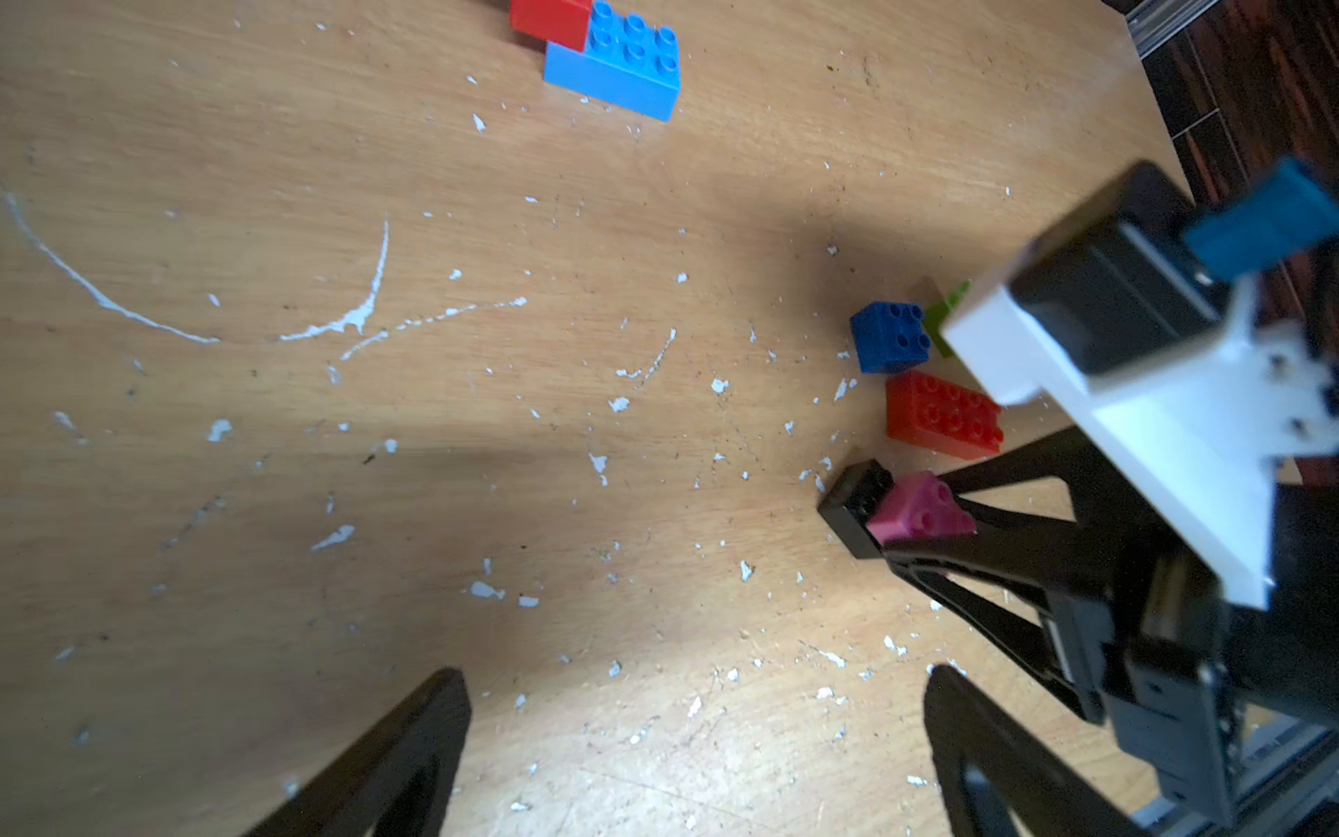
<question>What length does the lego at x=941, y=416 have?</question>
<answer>About 7.0 centimetres</answer>
